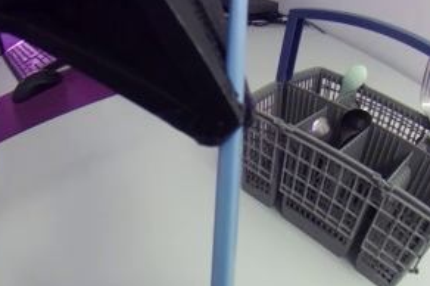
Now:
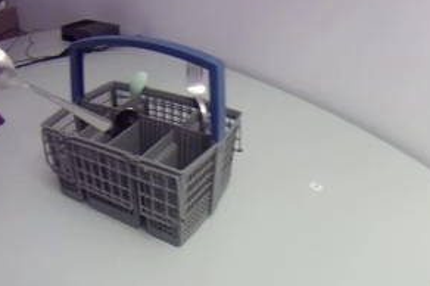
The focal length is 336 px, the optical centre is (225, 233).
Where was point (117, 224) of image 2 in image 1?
[315, 245]
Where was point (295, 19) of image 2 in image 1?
out of view
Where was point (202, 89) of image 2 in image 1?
out of view
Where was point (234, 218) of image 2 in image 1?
out of view
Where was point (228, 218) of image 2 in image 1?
out of view
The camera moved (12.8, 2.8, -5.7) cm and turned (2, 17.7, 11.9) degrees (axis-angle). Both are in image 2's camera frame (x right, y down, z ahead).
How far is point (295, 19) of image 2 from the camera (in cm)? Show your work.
Same point in image 1: out of view, so can't triangulate
Estimated depth ≈ 62.4 cm
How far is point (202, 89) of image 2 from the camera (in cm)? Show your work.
Same point in image 1: out of view, so can't triangulate
Estimated depth ≈ 40.8 cm
